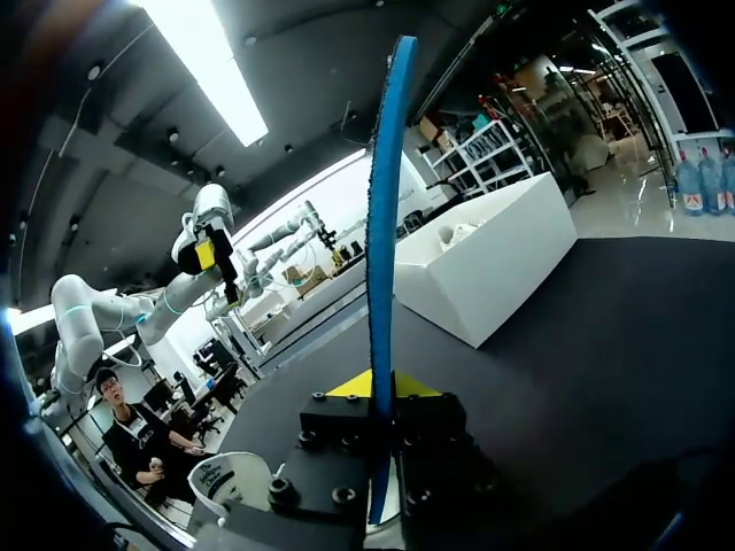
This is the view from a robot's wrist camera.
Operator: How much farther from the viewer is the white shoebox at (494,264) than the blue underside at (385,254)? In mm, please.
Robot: 223mm
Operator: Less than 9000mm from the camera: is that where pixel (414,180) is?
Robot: yep
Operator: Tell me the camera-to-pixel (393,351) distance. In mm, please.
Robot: 450mm
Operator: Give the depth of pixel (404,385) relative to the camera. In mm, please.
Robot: 96mm
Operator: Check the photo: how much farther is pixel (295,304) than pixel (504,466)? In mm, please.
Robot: 4158mm
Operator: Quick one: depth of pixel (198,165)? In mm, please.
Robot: 2448mm
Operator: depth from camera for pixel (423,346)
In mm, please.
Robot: 407mm
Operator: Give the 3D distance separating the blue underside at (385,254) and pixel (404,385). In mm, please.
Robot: 57mm
